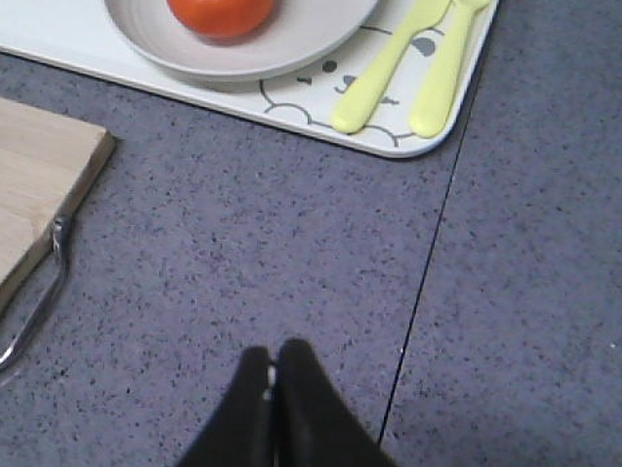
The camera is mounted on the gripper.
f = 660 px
The straight-line distance between the white tray located at (23,3) and the spot at (151,225) is 22.6 centimetres.
In this image, the depth of the white tray located at (23,3) is roughly 47.8 centimetres.
The camera sees the spot at (218,236) at a depth of 37.9 centimetres.
The spot at (578,327) lies at roughly 34.6 centimetres from the camera.
